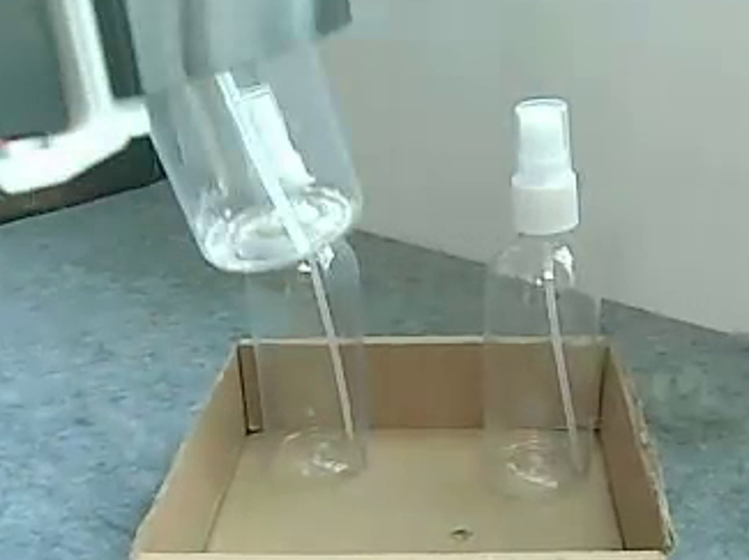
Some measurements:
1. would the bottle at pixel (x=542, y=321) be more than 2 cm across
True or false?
true
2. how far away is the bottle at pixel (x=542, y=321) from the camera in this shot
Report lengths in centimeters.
36.3
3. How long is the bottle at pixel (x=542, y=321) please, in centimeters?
14.3
